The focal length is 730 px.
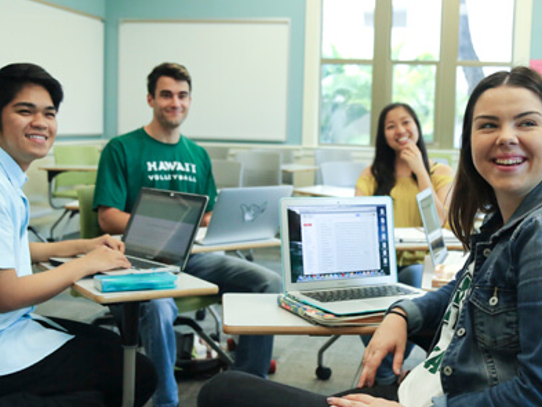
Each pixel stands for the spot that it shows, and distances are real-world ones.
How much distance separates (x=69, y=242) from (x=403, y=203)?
1670mm

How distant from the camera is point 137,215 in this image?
2537mm

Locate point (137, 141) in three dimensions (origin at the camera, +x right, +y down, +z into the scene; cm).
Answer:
(-60, -28, 331)

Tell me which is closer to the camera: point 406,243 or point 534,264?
point 534,264

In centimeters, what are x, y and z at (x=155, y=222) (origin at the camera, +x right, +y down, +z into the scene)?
(-39, 7, 249)

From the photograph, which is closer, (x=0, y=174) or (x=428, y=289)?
(x=0, y=174)

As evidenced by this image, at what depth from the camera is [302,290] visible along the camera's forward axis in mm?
2192

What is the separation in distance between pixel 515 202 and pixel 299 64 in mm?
6704

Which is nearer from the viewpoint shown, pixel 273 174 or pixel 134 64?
pixel 273 174

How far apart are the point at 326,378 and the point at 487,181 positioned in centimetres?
212

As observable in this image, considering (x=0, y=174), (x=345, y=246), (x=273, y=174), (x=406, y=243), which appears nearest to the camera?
(x=0, y=174)

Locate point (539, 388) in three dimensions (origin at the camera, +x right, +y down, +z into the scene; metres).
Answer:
(0.44, 0.30, 1.16)

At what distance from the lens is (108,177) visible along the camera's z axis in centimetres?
319

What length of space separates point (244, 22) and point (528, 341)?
7.19 meters

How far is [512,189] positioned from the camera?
53.7 inches

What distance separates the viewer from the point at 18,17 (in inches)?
261

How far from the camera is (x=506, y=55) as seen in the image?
25.2 feet

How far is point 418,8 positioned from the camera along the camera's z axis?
7837mm

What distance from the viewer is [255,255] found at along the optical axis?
6.55 m

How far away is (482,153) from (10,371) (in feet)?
4.11

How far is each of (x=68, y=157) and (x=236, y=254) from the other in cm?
280

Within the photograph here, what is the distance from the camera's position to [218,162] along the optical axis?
5.39m

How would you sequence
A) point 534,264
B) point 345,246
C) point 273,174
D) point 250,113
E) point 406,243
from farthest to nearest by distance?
point 250,113 → point 273,174 → point 406,243 → point 345,246 → point 534,264
